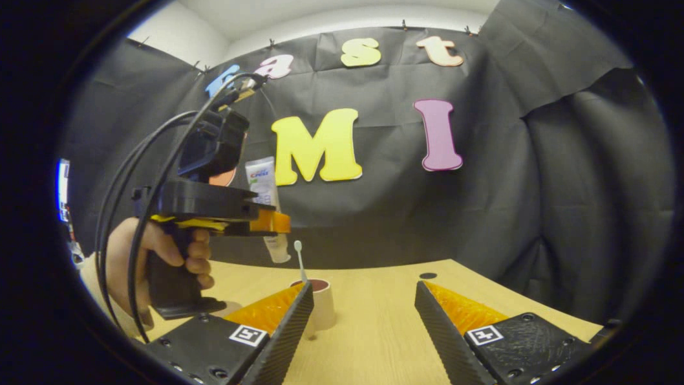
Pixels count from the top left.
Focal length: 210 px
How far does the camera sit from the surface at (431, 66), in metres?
0.692 m

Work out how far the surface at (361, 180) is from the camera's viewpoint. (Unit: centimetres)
71.2 cm

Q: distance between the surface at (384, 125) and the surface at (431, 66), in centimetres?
41.4 cm

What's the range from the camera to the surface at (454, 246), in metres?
0.641 m

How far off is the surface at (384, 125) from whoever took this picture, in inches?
28.4 in

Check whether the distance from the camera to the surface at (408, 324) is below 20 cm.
no

